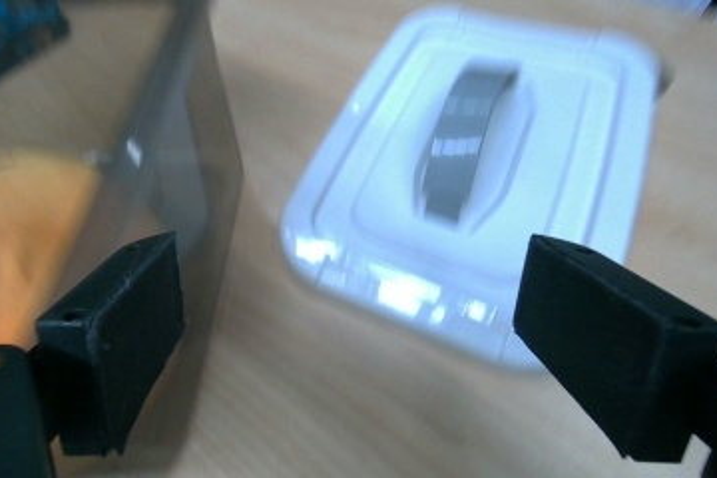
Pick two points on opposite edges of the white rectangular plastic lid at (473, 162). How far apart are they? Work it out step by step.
True size: about 17.2 cm
Edges: (346, 107), (631, 230)
Size in pixels = sqrt((631 - 346)^2 + (230 - 107)^2) = 310 px
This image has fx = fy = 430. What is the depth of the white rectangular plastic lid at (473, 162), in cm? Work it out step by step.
Distance = focal length * true size / size in pixels = 430 * 17.2 / 310 = 23.9 cm
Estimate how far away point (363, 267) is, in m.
0.224
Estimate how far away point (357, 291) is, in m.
0.218
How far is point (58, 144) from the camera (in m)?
0.312
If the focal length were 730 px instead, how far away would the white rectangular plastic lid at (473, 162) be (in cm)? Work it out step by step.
Distance = focal length * true size / size in pixels = 730 * 17.2 / 310 = 40.5 cm
